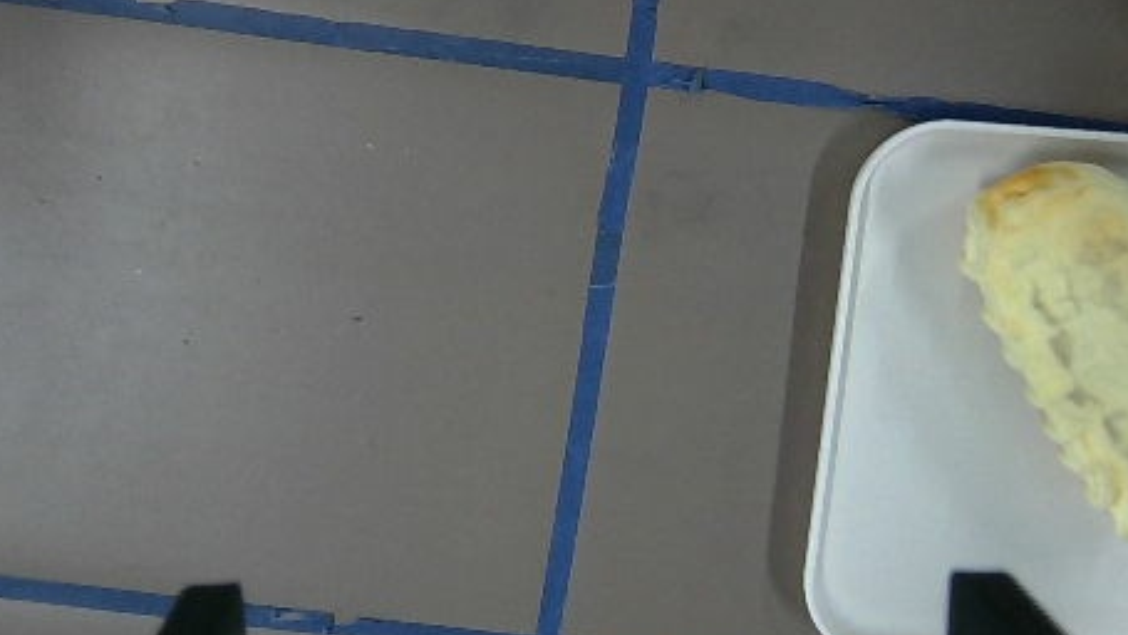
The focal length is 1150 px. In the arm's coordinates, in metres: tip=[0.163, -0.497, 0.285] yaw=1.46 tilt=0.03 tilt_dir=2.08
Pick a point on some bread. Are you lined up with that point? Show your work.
Bread: pixel (1089, 311)
Where the gripper would land: (520, 264)
Gap right in the image ≈ 0.202 m
Gap up in the image ≈ -0.015 m
Image right, in the arm's axes = (cos(yaw), sin(yaw)) = (cos(1.46), sin(1.46)) = (0.111, 0.994)
Image up, in the arm's axes = (-sin(yaw), cos(yaw)) = (-0.994, 0.111)
Move = gap right × image right + gap up × image up = 0.202 × (0.111, 0.994) + (-0.015) × (-0.994, 0.111) = (0.037, 0.199) m
Goal = tip + move = (0.163, -0.497) + (0.037, 0.199) = (0.200, -0.298) m
Distance to move = √(0.037² + 0.199²) = 0.202 m
Lined up (within 0.02 m)? 0.202 ≥ 0.02, so no
